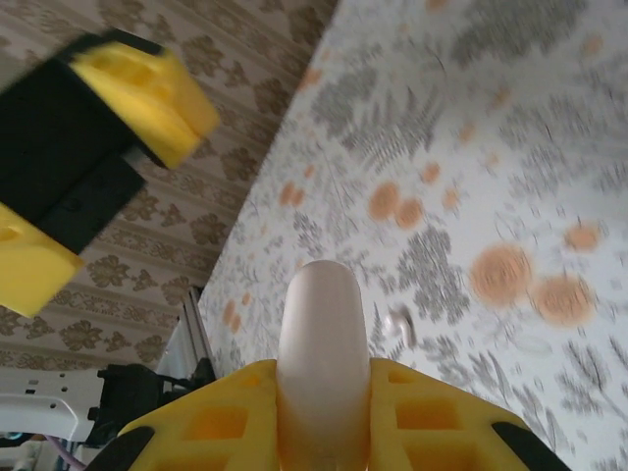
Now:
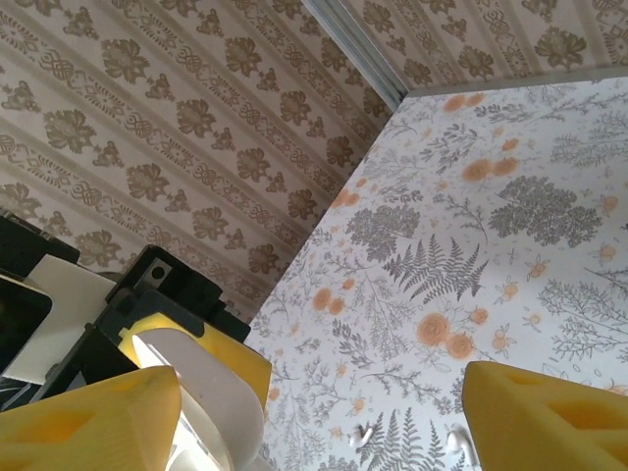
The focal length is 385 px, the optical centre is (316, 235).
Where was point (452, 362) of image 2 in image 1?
[400, 234]
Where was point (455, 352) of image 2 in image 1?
[403, 222]
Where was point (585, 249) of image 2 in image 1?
[562, 51]
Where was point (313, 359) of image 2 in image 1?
[277, 258]
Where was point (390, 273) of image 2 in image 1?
[346, 147]
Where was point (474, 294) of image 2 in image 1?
[427, 149]
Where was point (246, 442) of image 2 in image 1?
moved
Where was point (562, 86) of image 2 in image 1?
out of view
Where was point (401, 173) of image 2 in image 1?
[363, 29]
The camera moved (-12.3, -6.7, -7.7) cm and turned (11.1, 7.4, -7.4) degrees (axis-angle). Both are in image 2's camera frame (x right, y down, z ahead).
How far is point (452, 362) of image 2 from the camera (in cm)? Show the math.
In image 1: (400, 234)
Lens distortion: small
Corrected for the turn = (400, 234) rotated by (-11.1, -7.4, 7.4) degrees = (345, 316)
Shift in x = 345 - 452 = -107 px
Pixels from centre = 345 - 316 = 29 px
Depth = (focal length * move right - pixels from centre * move ahead) / shift = (385 * (-12.3) - 29 * (-7.7)) / (-107) = (-4735.5 - (-223.3)) / (-107) = -4512.2 / (-107) = 42.2 cm
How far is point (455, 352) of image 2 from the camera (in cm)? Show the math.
In image 1: (403, 222)
Lens distortion: small
Corrected for the turn = (403, 222) rotated by (-11.1, -7.4, 7.4) degrees = (349, 305)
Shift in x = 349 - 455 = -106 px
Pixels from centre = 349 - 316 = 33 px
Depth = (focal length * move right - pixels from centre * move ahead) / shift = (385 * (-12.3) - 33 * (-7.7)) / (-106) = (-4735.5 - (-254.1)) / (-106) = -4481.4 / (-106) = 42.3 cm
